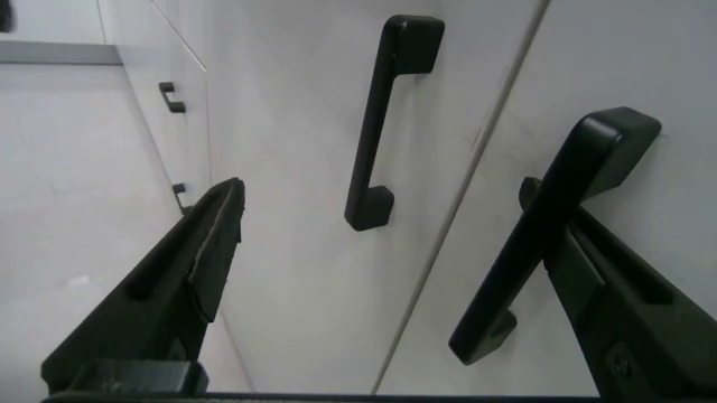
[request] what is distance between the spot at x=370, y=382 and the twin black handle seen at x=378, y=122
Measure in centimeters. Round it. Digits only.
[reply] 17
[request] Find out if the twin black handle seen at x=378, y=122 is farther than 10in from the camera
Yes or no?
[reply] no
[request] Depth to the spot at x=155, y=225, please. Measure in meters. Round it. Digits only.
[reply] 0.96
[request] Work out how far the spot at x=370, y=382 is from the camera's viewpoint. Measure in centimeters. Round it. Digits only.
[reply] 23
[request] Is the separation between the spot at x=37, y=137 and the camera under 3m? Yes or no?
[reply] yes
